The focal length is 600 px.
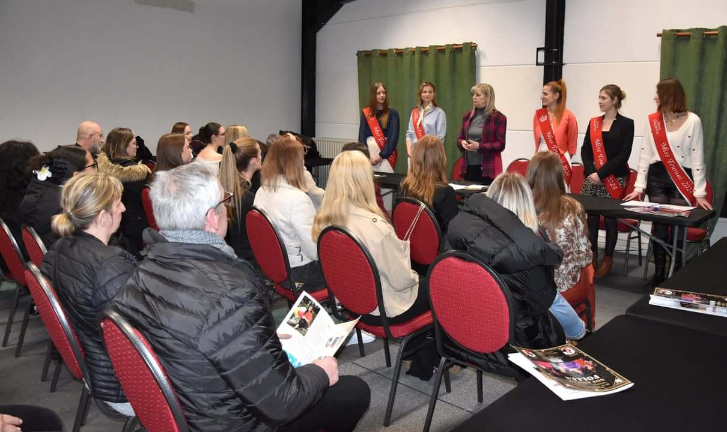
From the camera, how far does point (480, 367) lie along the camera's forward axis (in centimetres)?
217

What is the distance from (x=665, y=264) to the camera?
443cm

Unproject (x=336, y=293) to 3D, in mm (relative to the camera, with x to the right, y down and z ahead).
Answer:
(-121, 342, 2633)

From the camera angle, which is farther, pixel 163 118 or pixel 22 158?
pixel 163 118

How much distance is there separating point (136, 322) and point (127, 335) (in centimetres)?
10

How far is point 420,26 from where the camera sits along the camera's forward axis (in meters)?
7.35

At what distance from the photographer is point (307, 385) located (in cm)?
154

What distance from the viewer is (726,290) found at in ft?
7.19

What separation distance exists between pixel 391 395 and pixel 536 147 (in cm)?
361

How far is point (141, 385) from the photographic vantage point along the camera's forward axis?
1.42 m

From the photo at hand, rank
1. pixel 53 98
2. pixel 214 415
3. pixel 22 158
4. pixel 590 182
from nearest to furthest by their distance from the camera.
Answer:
1. pixel 214 415
2. pixel 22 158
3. pixel 590 182
4. pixel 53 98

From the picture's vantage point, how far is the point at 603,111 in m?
5.27

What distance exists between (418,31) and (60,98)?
166 inches

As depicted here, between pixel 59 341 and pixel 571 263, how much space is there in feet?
7.00

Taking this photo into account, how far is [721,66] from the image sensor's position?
4.97 meters

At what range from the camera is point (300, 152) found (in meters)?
3.20

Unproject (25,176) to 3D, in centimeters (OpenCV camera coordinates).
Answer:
(-200, -23, 352)

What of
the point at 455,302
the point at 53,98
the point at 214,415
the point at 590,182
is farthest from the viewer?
the point at 53,98

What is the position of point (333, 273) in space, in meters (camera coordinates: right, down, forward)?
(-0.13, 0.25, 2.58)

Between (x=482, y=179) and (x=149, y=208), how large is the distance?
299 cm

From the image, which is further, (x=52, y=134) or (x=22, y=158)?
(x=52, y=134)

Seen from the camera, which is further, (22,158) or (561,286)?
(22,158)

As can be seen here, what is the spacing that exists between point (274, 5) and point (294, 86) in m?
1.15
